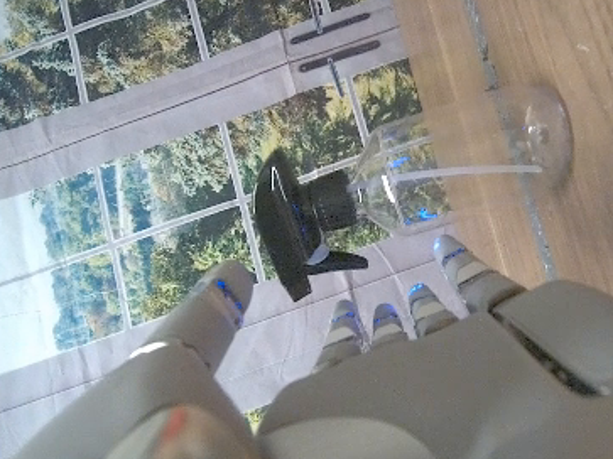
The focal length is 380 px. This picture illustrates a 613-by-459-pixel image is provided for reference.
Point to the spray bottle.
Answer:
[397, 176]

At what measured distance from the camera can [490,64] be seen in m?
0.266

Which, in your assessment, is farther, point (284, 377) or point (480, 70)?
point (284, 377)

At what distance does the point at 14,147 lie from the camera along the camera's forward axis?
0.677m

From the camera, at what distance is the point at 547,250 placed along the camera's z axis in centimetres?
23.4

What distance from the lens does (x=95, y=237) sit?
0.621 metres

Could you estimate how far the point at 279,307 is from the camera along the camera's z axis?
0.544 metres

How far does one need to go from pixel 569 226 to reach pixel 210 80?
21.97 inches

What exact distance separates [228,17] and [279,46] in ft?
0.312

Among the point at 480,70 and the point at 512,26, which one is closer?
the point at 512,26

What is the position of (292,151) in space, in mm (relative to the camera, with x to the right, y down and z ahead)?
(-15, -106, 579)

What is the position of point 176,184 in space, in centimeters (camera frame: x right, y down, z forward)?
(-18.6, -5.9, 60.8)

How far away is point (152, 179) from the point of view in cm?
61.7

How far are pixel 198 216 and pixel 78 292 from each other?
0.653 ft

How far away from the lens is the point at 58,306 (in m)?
0.613

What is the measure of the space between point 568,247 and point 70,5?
801 millimetres

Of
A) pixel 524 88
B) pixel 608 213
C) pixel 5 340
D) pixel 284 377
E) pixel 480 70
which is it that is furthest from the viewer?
pixel 5 340

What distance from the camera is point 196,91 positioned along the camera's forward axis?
626 millimetres
